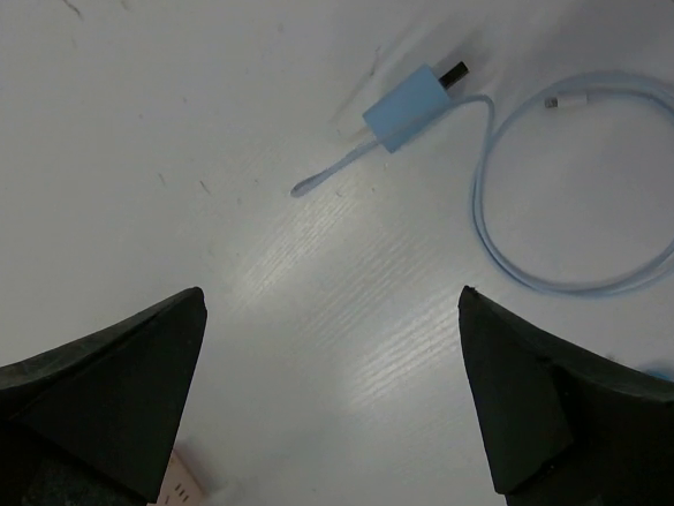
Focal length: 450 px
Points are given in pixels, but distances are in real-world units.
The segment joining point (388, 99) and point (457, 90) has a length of 5.1 cm.
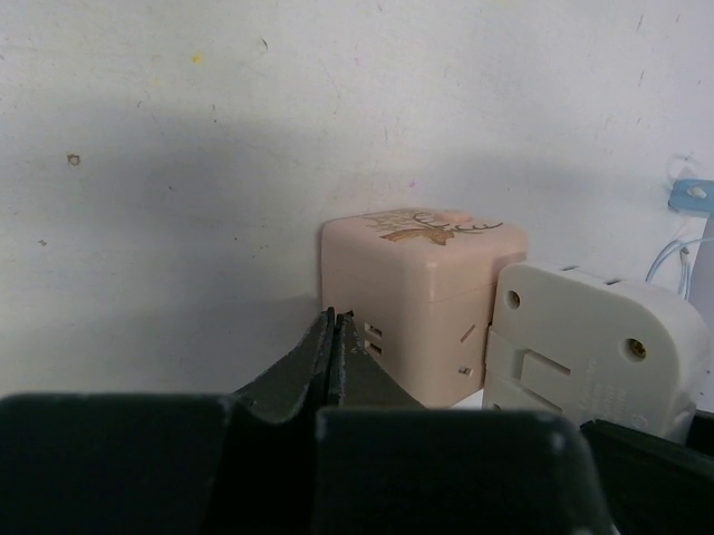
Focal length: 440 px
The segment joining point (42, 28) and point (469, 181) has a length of 16.8 cm.
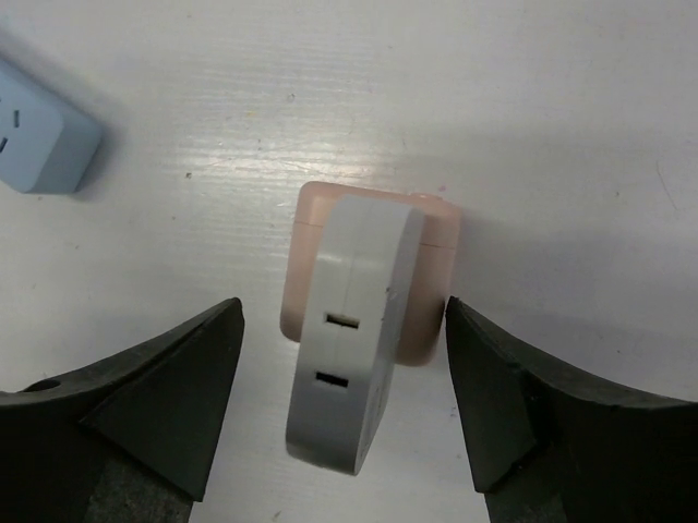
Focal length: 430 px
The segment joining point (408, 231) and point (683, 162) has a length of 14.2 cm.
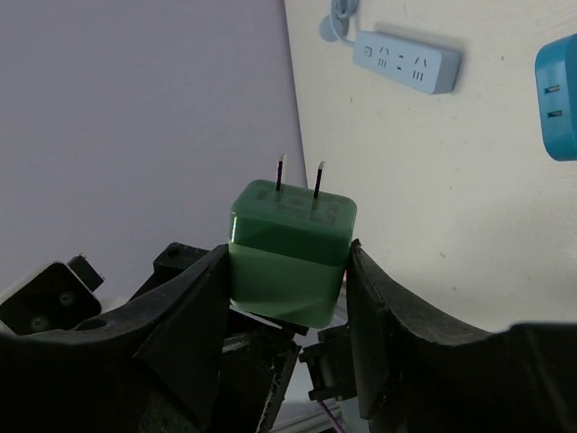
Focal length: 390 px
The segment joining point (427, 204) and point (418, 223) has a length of 3.1 cm.
